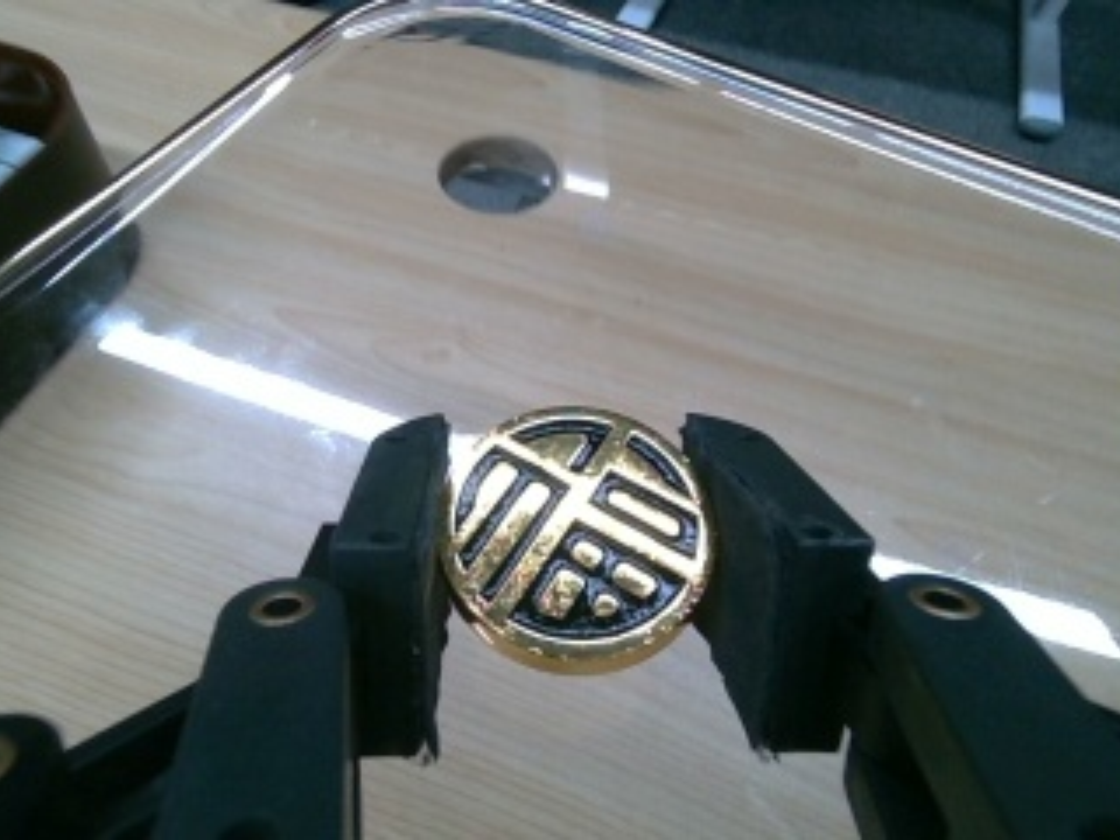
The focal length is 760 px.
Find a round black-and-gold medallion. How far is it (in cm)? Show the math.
Location: (575, 561)
Opposite edges: (565, 671), (591, 410)
Span in pixels = sqrt((591 - 565)^2 + (671 - 410)^2) = 262 px
Actual span: about 3.1 cm
Distance = focal length * actual span / span in pixels = 760 * 3.1 / 262 = 9.0 cm
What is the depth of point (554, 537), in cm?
8.7
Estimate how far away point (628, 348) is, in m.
0.27
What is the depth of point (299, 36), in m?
0.37
